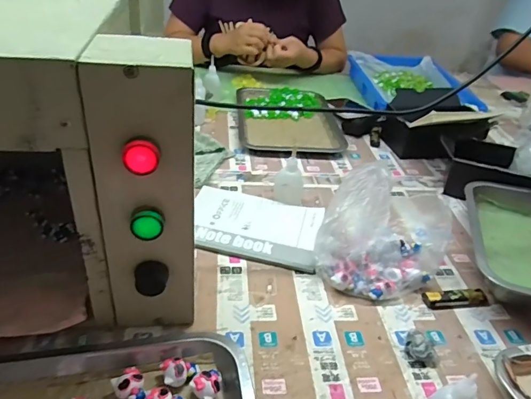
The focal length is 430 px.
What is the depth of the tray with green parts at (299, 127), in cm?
92.9
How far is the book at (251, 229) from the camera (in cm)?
61.3
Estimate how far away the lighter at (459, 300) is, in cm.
52.7
